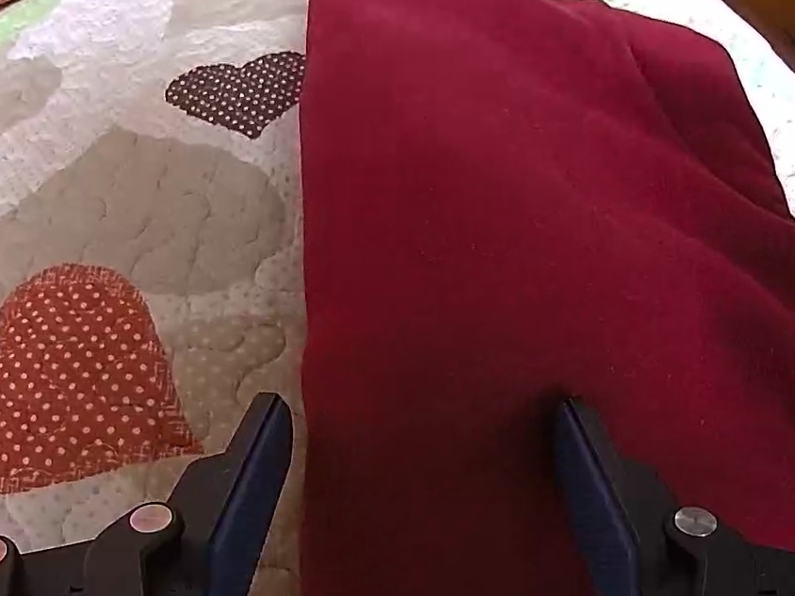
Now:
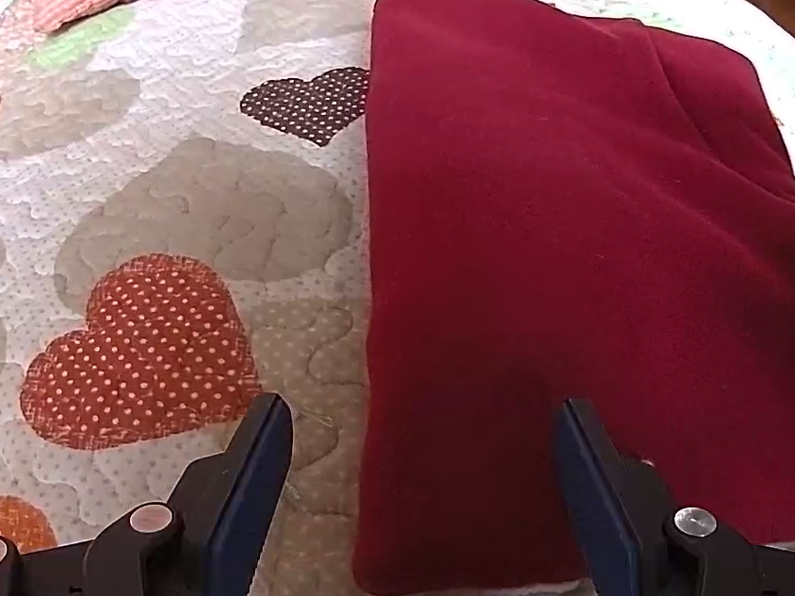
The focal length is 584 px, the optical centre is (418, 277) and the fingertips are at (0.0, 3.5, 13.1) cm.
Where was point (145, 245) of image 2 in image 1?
[58, 254]
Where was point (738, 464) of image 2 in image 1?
[730, 479]
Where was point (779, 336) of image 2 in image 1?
[774, 343]
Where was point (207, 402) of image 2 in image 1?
[125, 438]
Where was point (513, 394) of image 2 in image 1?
[482, 409]
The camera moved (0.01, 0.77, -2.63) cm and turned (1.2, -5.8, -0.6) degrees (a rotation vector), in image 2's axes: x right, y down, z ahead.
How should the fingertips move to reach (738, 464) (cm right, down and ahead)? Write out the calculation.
In image 1: (730, 479)
Lens distortion: noticeable, but triangulation still works here
Without the rotation = (730, 479) rotated by (-1.2, 5.8, 0.6) degrees = (811, 510)
Shift in x = 811 - 738 = 73 px
Pixels from centre = 811 - 418 = 393 px
Depth = (focal length * move right - pixels from centre * move ahead) / shift = (584 * 0.01 - 393 * (-2.63)) / 73 = (5.84 - (-1033.59)) / 73 = 1039.43 / 73 = 14.2 cm
Right of the camera ~ 9.1 cm
Down from the camera ~ 5.3 cm
Offset = (right, down, depth) - fingertips = (9.1, 5.3, 14.2) - (0.0, 3.5, 13.1) = (9.1, 1.8, 1.1) cm
Is that point where the fingertips would close? no
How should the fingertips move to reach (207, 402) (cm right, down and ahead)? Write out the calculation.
In image 1: (125, 438)
Lens distortion: too large to triangulate
Depth by eye ~ 18.7 cm
Right of the camera ~ -7.2 cm
Down from the camera ~ 4.3 cm
Offset = (right, down, depth) - fingertips = (-7.2, 4.3, 18.7) - (0.0, 3.5, 13.1) = (-7.2, 0.8, 5.6) cm
Is that point where the fingertips would close? no
